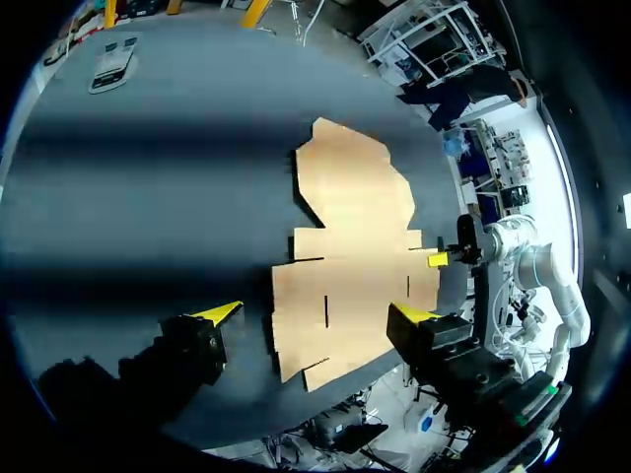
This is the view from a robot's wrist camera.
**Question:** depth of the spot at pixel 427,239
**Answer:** 43.7 cm

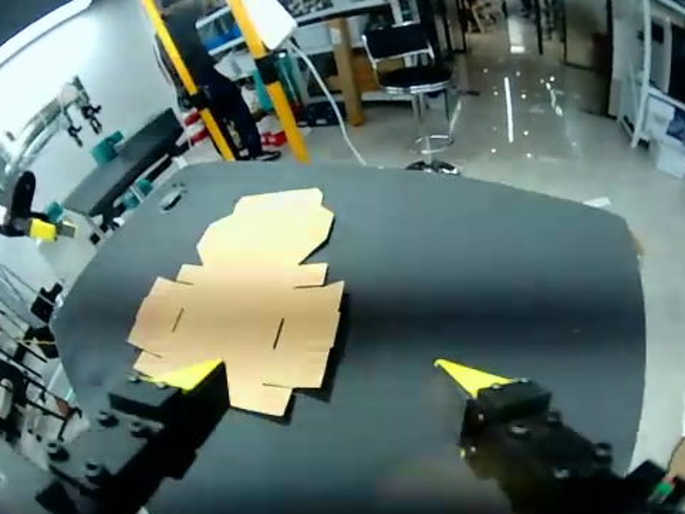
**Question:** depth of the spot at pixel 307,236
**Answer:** 47.1 cm

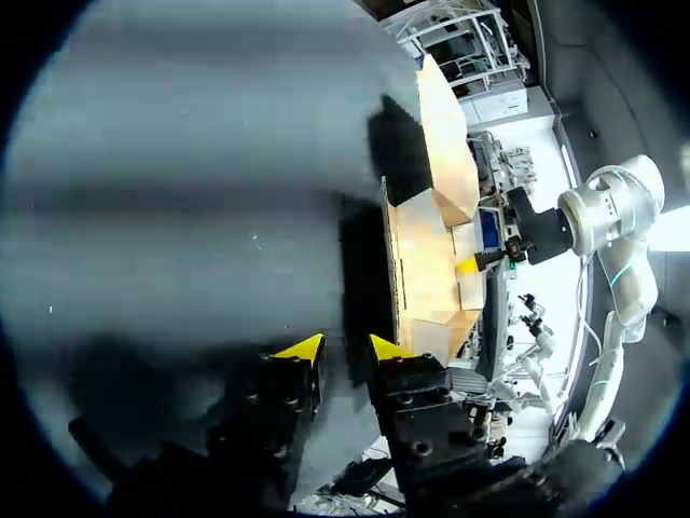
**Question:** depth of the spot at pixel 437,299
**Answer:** 25.4 cm

